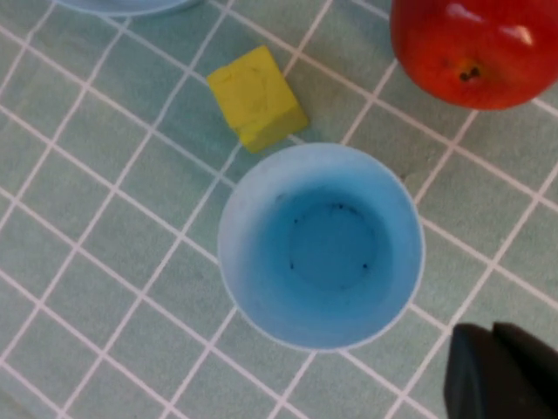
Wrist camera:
the spot at (x=506, y=237) camera distance: 27.7 cm
camera depth of the spot at (x=180, y=214): 30.2 cm
the spot at (x=481, y=241) vs the spot at (x=480, y=353) nearer camera: the spot at (x=480, y=353)
range the spot at (x=109, y=358) to the spot at (x=216, y=336): 6.4 cm
Distance (the spot at (x=506, y=237), the spot at (x=480, y=353)): 20.0 cm
distance between the spot at (x=481, y=241) and the spot at (x=180, y=214): 16.5 cm
depth of the spot at (x=18, y=116): 32.3 cm
